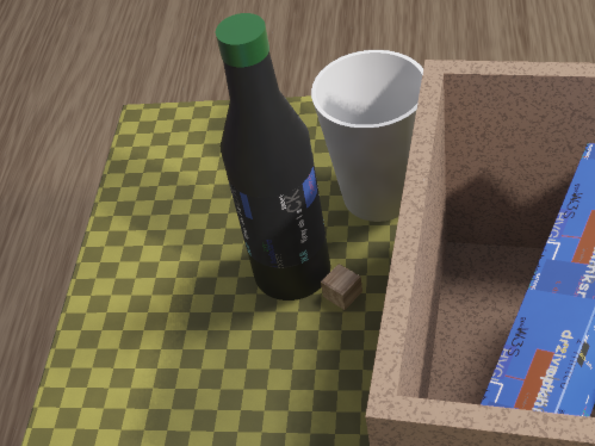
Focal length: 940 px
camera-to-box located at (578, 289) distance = 518 millimeters
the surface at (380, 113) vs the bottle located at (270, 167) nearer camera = the bottle located at (270, 167)
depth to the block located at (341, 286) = 685 millimeters
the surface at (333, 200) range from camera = 769 millimeters
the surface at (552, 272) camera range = 533 millimeters
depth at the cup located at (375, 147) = 672 millimeters
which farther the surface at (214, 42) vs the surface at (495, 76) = the surface at (214, 42)
